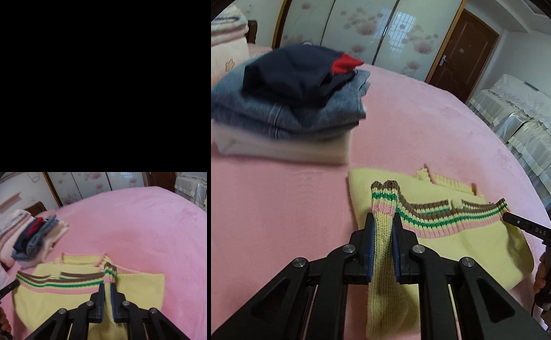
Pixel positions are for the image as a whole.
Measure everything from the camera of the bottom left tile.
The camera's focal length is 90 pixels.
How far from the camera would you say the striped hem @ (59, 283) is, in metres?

Along the camera's viewing axis, the striped hem @ (59, 283) is 0.184 metres out.

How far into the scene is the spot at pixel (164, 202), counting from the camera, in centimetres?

The estimated depth of the spot at pixel (164, 202) from the camera is 34.3 centimetres.

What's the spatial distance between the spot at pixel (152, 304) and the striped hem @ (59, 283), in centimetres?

In the real scene, the spot at pixel (152, 304) and the striped hem @ (59, 283) are separated by 19.1 centimetres, point to point.

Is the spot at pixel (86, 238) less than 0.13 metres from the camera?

nope

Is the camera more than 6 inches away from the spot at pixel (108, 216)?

yep

